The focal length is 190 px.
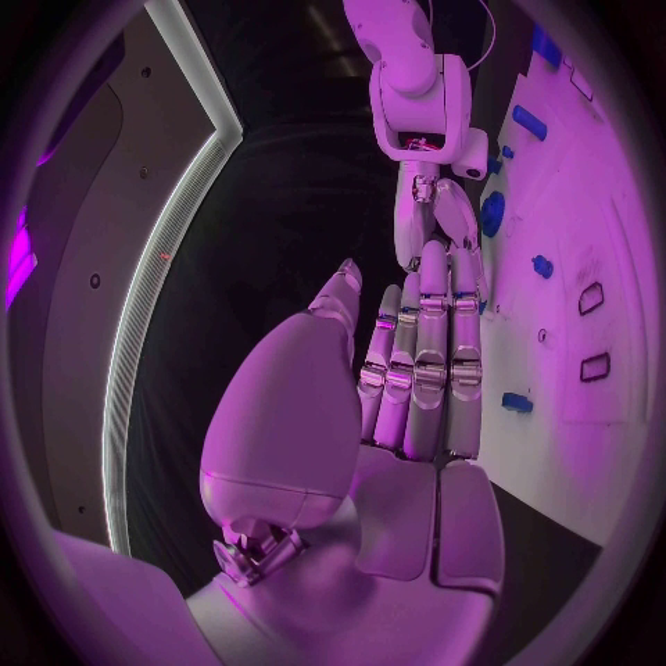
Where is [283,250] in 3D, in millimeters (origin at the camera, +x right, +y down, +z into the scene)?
(-211, -260, 702)

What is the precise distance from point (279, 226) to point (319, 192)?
20.8cm

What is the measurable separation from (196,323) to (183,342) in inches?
4.47

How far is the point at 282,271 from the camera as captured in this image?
2.251 feet

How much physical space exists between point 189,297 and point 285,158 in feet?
2.508

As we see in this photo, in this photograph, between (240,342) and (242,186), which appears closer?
(240,342)

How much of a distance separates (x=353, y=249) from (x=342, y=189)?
24.9 centimetres

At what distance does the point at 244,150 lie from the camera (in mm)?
935

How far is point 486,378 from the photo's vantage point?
0.199 metres

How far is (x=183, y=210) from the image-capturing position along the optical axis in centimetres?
86.5

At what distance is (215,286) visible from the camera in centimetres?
75.6

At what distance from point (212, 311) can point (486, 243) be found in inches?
37.15

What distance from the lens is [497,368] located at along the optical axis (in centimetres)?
17.7

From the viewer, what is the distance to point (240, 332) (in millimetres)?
683

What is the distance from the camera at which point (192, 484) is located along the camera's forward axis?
0.604 metres

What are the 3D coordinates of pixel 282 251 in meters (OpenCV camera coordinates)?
(-0.217, -0.255, 0.702)

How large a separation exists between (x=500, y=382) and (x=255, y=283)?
30.27 inches

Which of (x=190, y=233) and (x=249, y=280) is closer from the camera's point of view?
(x=249, y=280)

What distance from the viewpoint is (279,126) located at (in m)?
0.905

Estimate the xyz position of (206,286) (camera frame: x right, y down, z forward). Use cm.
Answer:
(-63.3, -17.9, 77.3)

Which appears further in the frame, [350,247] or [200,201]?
[200,201]
